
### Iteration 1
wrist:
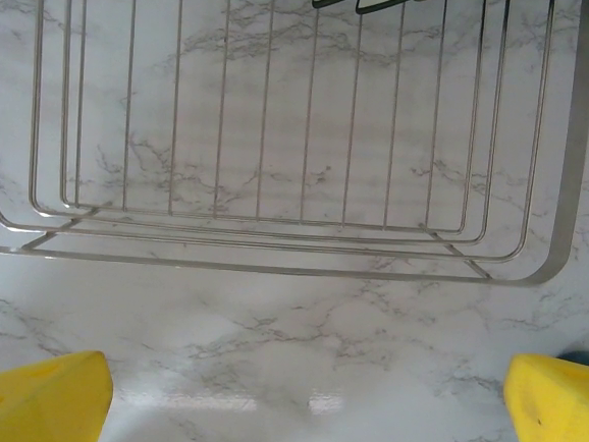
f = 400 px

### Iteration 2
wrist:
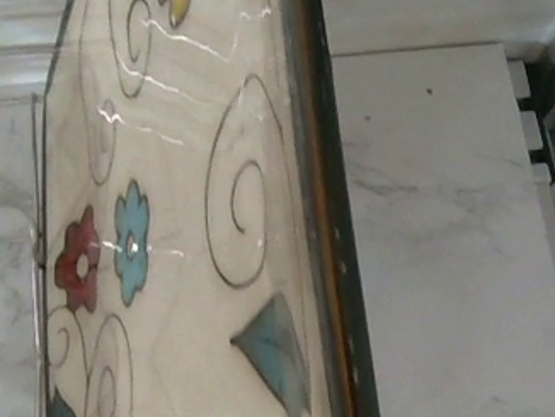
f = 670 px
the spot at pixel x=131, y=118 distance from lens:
193 millimeters.
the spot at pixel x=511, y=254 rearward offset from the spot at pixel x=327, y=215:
229 millimeters.
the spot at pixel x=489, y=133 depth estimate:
325 millimeters.
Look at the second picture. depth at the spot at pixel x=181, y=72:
157 millimeters.
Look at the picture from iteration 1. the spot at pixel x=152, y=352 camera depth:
307 millimeters.
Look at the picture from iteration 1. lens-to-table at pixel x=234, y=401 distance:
314 millimeters.
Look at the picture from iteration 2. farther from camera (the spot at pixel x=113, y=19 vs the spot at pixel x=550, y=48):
The spot at pixel x=550, y=48.
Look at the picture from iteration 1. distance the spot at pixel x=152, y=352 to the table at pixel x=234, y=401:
74 millimeters.
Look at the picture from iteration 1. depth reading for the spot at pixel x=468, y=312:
320 millimeters.
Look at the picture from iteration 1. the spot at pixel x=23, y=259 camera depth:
295 millimeters.
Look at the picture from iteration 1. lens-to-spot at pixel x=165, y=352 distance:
308 millimeters.
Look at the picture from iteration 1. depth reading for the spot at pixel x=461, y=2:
298 millimeters.
